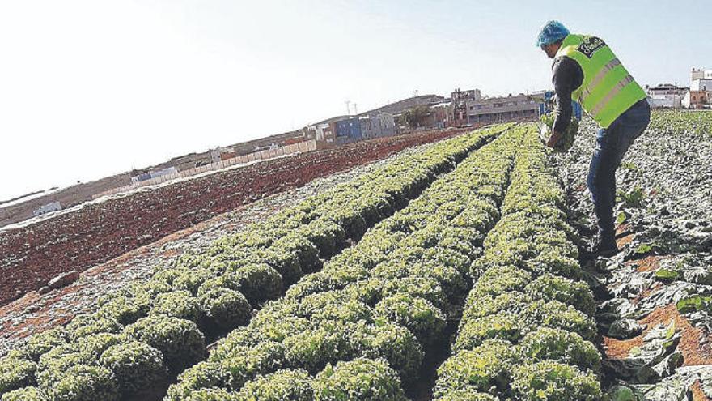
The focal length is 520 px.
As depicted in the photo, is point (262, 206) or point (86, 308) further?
point (262, 206)

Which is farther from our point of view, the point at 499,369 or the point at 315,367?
the point at 315,367

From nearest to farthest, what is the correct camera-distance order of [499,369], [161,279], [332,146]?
[499,369] < [161,279] < [332,146]

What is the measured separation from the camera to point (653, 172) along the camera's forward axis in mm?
13352

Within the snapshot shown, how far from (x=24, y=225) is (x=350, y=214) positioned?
110 feet

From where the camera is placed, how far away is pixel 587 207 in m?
12.0

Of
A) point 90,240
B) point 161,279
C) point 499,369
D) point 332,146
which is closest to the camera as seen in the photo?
point 499,369

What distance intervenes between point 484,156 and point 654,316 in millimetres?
16606

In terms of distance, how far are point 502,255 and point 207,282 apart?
5.26 metres

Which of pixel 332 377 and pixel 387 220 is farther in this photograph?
pixel 387 220

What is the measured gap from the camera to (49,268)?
18.9m

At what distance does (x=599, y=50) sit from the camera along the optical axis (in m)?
7.18

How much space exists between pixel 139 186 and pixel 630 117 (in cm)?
6194

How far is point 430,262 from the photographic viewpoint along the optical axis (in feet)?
26.8

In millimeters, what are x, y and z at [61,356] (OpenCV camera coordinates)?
(-4294, 2268, 7598)

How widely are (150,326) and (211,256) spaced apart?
388 cm

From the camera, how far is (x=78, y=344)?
25.7 feet

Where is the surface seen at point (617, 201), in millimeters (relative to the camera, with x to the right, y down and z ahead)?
(5580, 17, 11094)

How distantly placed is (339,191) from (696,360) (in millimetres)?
15056

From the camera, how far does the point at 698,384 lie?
407cm

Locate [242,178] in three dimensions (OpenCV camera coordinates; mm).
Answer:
(-8868, -1704, 40594)

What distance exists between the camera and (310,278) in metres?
8.61

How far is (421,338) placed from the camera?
262 inches
